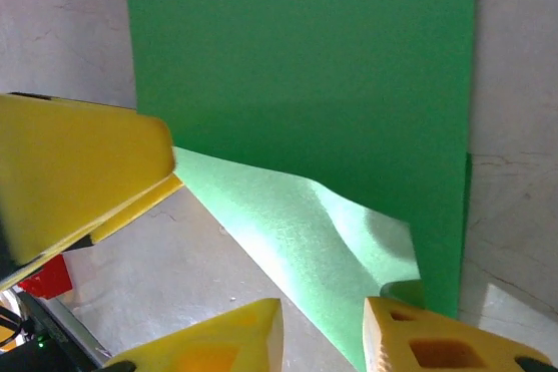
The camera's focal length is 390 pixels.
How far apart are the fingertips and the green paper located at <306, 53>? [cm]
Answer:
Around 7.3 centimeters, I'd say.
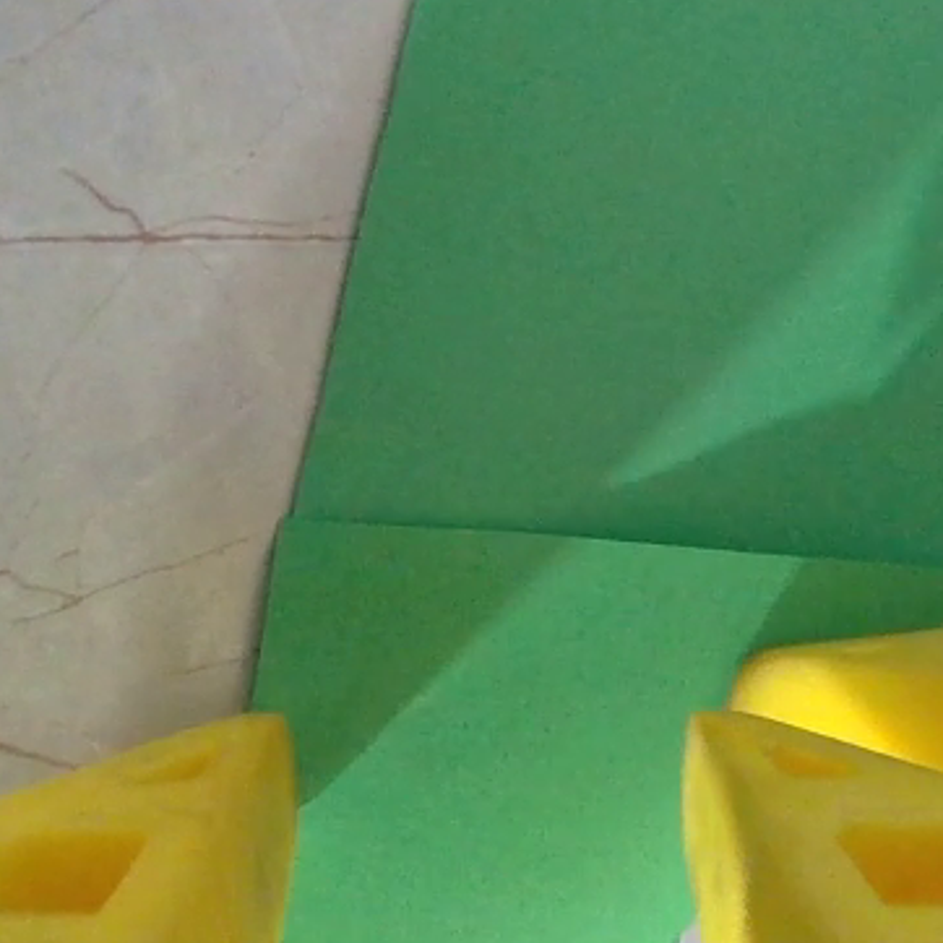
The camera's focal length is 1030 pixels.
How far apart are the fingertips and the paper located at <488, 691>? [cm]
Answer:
Around 1.4 centimeters, I'd say.
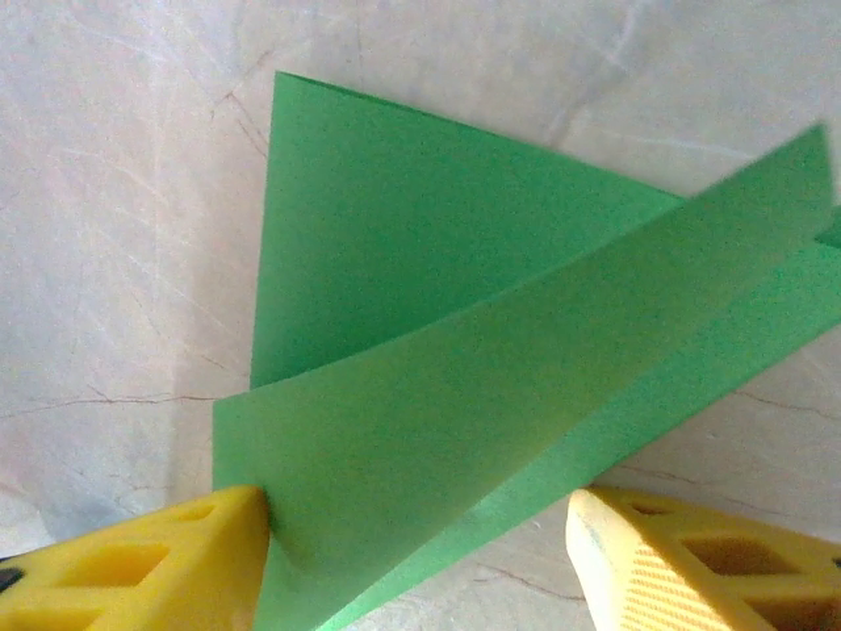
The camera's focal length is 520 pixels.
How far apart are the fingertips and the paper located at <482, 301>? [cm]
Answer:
Around 4.2 centimeters, I'd say.
